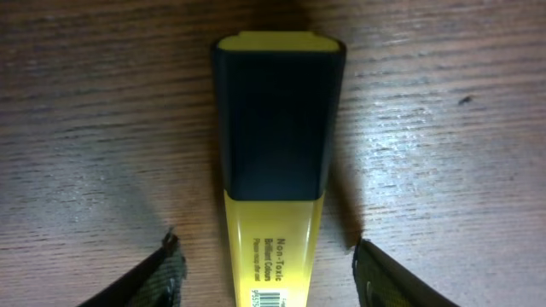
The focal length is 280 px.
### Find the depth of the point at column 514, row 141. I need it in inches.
3.1 in

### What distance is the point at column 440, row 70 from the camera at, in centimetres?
6.7 cm

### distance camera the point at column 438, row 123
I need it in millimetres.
75 mm

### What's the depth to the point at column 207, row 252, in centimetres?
10.0 cm

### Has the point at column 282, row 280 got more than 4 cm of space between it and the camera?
yes

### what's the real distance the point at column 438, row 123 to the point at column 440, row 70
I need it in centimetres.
1.5 cm

